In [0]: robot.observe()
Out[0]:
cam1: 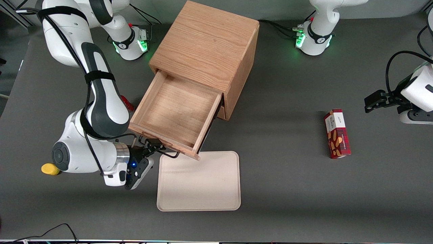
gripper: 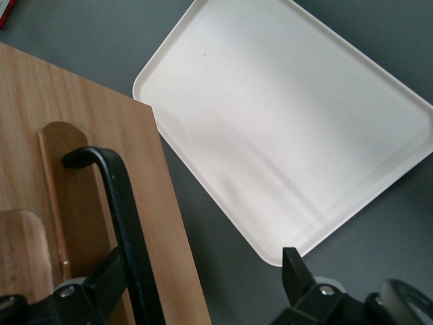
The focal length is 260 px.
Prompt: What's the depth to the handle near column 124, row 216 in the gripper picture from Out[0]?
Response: 0.118 m

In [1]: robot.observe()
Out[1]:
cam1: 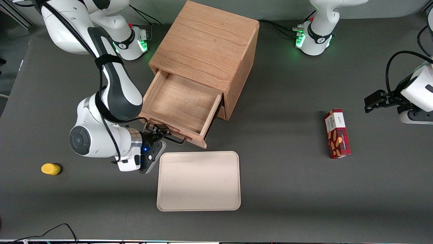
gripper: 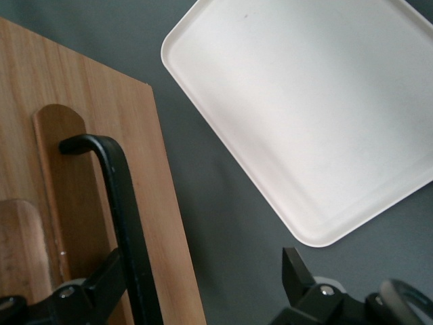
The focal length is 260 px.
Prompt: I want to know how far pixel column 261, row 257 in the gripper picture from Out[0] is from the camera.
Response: 0.355 m

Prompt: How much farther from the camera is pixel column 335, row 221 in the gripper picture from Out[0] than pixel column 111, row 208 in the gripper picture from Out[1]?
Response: 0.205 m

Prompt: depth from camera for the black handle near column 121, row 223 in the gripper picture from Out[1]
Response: 0.116 m

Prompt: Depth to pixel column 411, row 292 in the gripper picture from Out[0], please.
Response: 0.091 m

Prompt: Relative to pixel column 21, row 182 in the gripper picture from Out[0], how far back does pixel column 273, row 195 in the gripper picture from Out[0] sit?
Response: 0.240 m

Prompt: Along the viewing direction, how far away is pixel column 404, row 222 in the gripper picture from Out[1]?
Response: 0.305 m

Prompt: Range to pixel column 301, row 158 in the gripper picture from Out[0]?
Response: 0.345 m

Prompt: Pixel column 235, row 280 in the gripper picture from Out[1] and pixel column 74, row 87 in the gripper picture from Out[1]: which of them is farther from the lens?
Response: Pixel column 235, row 280 in the gripper picture from Out[1]

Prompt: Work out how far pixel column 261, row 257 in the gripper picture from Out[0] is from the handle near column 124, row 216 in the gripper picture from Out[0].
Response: 0.280 m

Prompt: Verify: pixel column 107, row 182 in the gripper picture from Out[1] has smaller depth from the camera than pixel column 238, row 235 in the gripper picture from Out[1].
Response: Yes

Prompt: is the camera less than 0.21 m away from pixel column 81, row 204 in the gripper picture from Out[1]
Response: Yes

